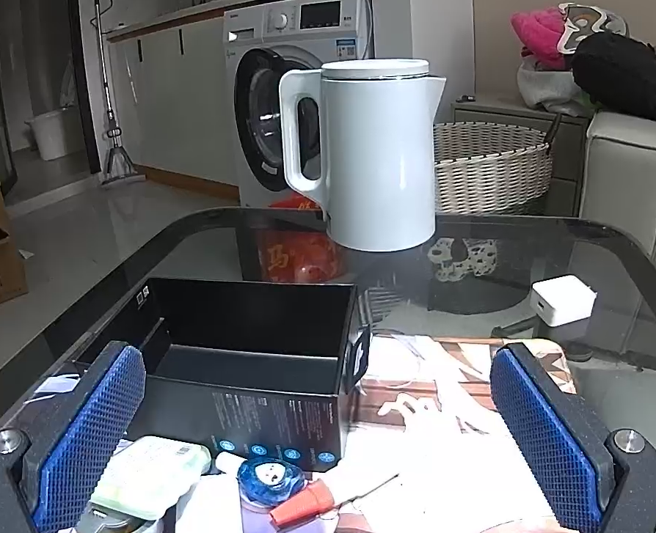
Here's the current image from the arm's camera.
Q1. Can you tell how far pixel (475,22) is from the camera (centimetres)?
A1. 143.1 cm

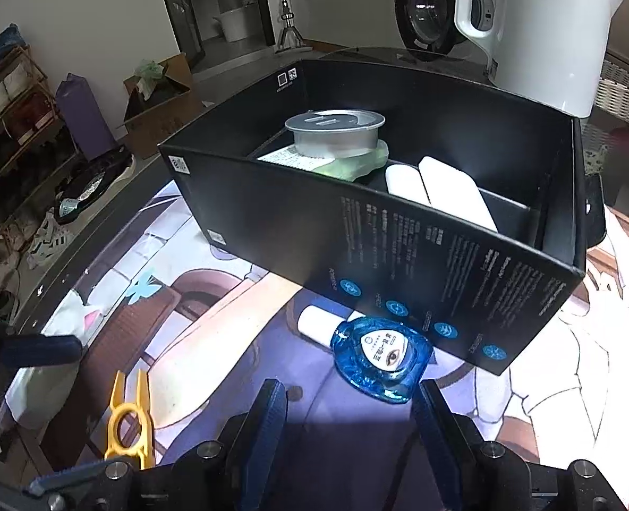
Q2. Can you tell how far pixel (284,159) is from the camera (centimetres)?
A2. 18.0 cm

